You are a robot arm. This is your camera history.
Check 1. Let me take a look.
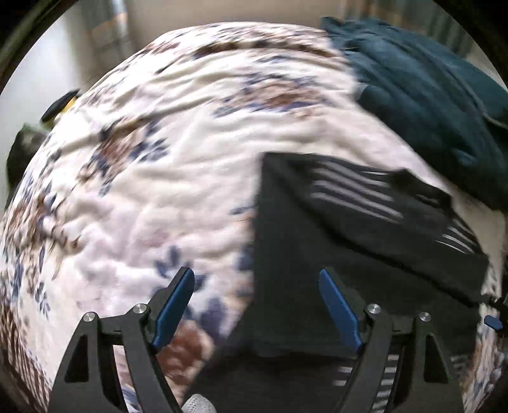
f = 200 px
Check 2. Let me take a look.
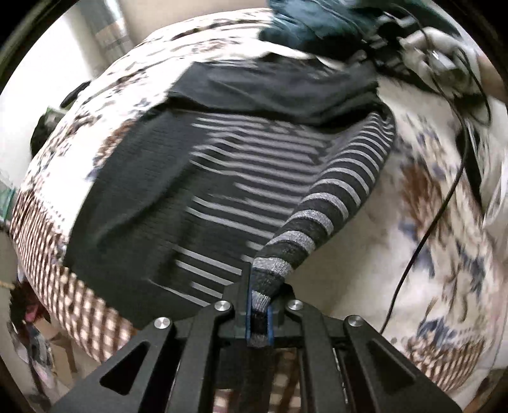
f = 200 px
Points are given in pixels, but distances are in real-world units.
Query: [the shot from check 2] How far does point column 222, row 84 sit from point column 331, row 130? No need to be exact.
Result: Point column 331, row 130 and point column 222, row 84 sit about 254 millimetres from each other.
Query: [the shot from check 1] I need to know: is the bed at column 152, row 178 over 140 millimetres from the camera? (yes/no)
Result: yes
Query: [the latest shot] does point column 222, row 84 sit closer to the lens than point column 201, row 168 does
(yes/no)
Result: no
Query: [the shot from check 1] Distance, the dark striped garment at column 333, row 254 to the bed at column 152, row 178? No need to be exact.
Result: The straight-line distance between the dark striped garment at column 333, row 254 and the bed at column 152, row 178 is 282 millimetres.
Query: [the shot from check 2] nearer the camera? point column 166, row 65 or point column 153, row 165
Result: Of point column 166, row 65 and point column 153, row 165, the one in front from the camera's view is point column 153, row 165.
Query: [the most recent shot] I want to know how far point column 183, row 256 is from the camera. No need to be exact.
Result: Point column 183, row 256 has a depth from the camera of 219 millimetres.
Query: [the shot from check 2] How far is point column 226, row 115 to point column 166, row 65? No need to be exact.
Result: From point column 226, row 115 to point column 166, row 65 it is 424 millimetres.
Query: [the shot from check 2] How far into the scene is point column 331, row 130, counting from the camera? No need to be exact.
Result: The distance between the lens and point column 331, row 130 is 283 millimetres.
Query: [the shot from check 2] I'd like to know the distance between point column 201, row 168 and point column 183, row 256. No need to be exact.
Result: The real-world distance between point column 201, row 168 and point column 183, row 256 is approximately 127 millimetres.
